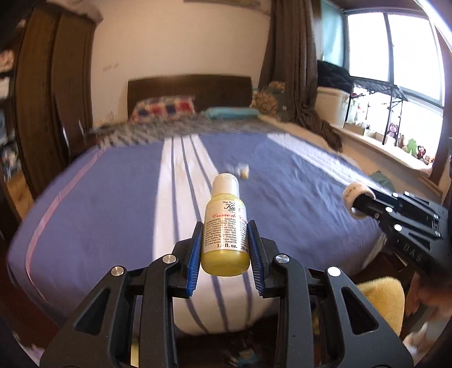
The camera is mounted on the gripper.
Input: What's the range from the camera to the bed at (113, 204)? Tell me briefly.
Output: 40.8 cm, roughly.
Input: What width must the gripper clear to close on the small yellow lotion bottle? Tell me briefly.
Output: 2.8 cm
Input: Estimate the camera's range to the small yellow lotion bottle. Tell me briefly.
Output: Roughly 10.2 cm from the viewpoint.
